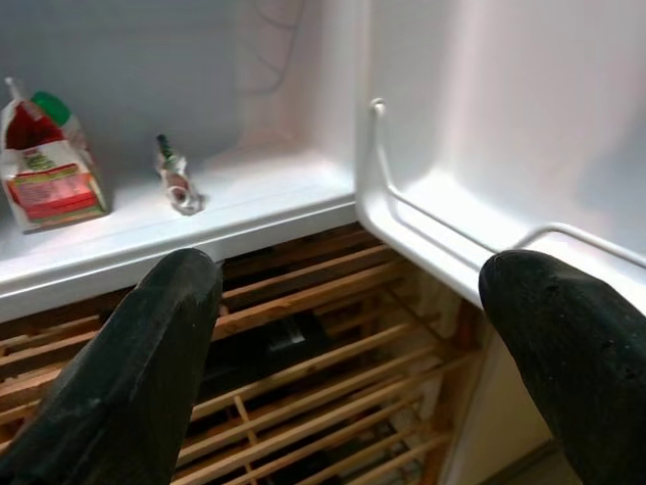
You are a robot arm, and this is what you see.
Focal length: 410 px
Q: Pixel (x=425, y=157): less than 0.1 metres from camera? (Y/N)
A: N.
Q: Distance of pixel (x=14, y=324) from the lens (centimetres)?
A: The depth is 31.8 centimetres.
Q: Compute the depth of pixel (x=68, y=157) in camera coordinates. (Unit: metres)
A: Somewhere near 0.334 metres.
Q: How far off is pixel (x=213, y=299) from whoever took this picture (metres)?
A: That's 0.092 metres.
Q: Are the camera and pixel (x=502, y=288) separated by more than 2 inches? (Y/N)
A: Y.
